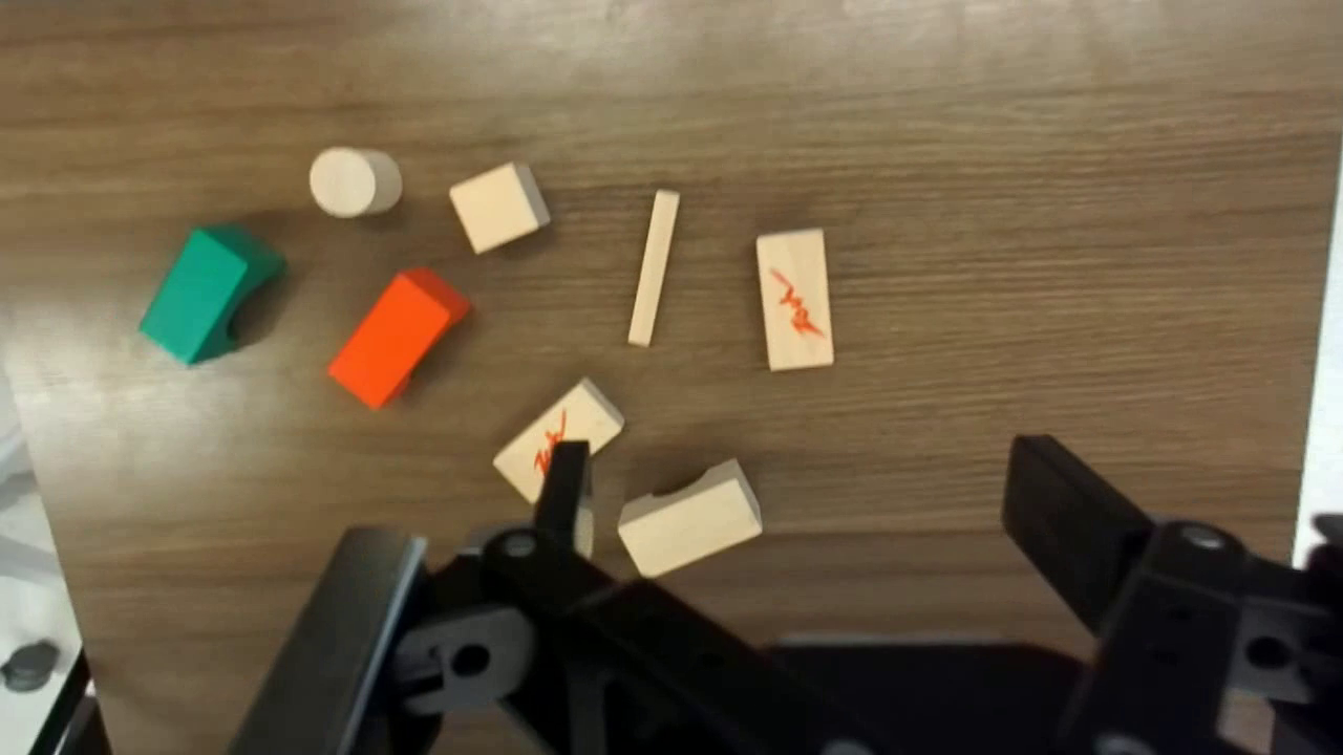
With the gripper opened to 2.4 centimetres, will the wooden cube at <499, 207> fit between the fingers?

Nope

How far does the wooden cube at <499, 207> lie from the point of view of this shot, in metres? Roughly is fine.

Maybe 0.32 metres.

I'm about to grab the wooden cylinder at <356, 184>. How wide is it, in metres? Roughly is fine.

About 0.04 metres.

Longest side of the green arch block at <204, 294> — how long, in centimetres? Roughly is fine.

Maybe 6 centimetres.

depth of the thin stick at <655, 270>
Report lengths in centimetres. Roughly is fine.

That's 34 centimetres.

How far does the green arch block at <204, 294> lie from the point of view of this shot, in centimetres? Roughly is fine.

I'd estimate 33 centimetres.

